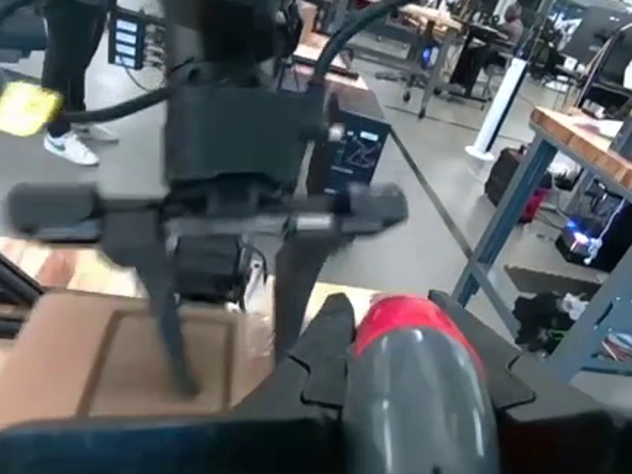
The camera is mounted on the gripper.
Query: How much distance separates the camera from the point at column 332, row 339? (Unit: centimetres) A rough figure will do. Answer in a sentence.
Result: The point at column 332, row 339 appears at a camera distance of 8 centimetres.
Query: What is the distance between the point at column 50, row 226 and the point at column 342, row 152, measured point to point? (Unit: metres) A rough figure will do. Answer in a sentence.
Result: Going straight from the point at column 50, row 226 to the point at column 342, row 152 covers 2.09 metres.
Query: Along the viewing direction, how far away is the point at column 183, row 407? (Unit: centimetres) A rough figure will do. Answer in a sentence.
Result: In camera coordinates, the point at column 183, row 407 has a depth of 23 centimetres.
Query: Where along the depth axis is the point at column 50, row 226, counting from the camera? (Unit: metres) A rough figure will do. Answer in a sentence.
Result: The point at column 50, row 226 appears at a camera distance of 0.20 metres.
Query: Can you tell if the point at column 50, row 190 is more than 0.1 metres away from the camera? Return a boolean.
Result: true
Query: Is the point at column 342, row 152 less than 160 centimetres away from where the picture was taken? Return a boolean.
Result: false
